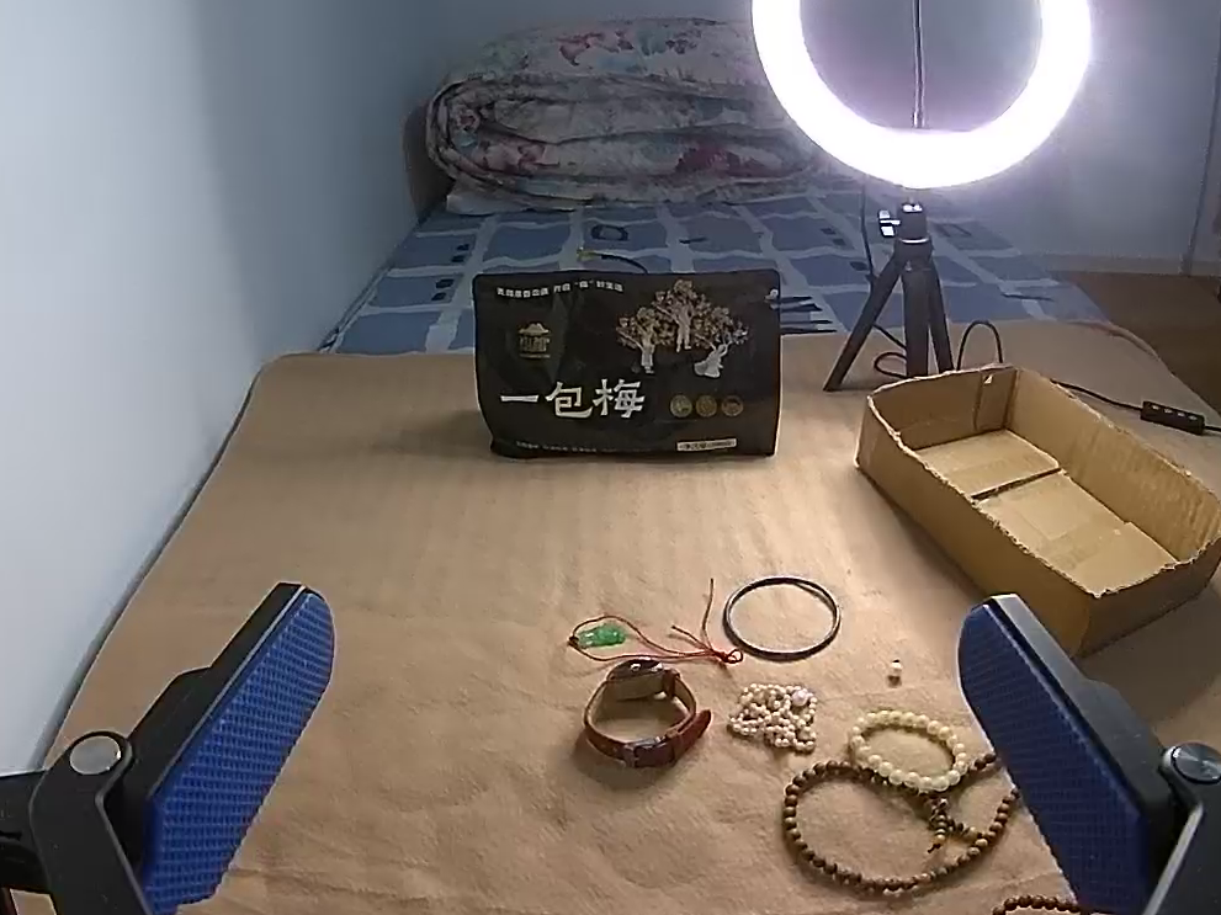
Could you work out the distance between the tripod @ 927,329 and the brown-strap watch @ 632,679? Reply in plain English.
Approximately 0.369 m.
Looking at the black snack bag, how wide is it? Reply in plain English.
roughly 0.139 m
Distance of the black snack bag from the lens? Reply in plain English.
That's 0.576 m.
